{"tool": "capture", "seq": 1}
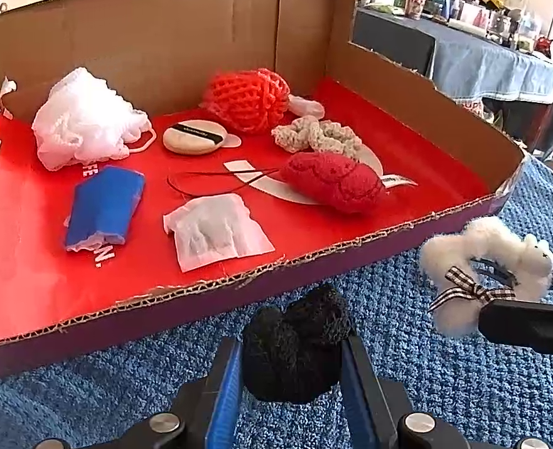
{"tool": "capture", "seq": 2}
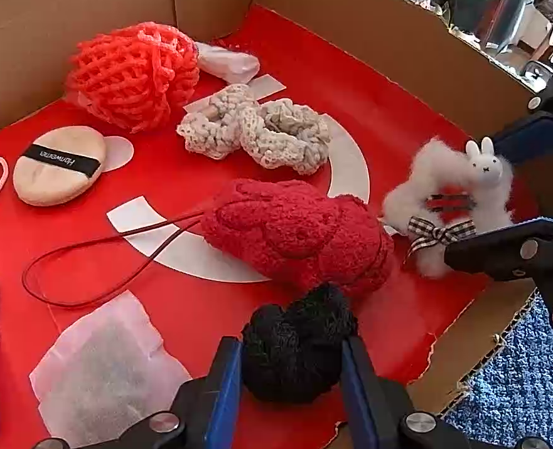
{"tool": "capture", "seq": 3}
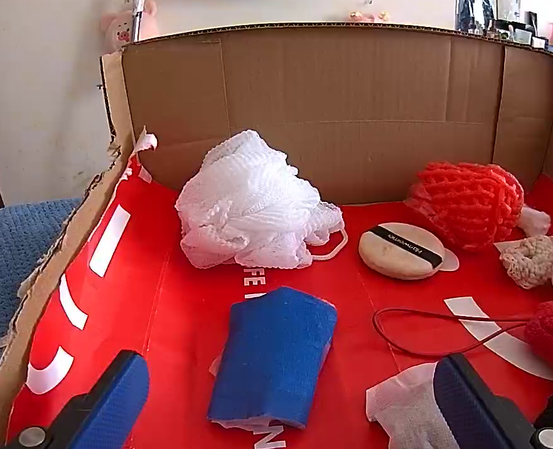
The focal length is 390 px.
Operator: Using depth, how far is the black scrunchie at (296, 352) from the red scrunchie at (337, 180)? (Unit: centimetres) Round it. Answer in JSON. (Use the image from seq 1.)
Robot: {"answer_cm": 16}
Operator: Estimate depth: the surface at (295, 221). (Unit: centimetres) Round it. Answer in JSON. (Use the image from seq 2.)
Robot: {"answer_cm": 14}
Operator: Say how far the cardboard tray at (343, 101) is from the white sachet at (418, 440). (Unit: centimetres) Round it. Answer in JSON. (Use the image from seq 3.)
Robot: {"answer_cm": 22}
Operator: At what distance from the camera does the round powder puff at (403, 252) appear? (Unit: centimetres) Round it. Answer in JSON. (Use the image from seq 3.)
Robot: {"answer_cm": 22}
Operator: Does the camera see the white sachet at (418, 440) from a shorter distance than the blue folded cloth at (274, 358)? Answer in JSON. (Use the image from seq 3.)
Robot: {"answer": true}
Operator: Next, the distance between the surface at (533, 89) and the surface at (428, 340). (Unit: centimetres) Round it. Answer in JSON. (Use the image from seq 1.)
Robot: {"answer_cm": 154}
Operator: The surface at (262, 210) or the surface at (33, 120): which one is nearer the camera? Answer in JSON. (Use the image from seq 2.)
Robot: {"answer": "surface at (262, 210)"}
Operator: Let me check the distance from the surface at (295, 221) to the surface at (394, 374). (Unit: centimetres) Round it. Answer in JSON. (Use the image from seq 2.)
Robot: {"answer_cm": 7}
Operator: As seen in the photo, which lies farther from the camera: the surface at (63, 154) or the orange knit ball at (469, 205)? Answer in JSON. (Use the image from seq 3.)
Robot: {"answer": "surface at (63, 154)"}
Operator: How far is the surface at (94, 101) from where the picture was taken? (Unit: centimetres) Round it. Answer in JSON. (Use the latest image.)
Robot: {"answer_cm": 116}
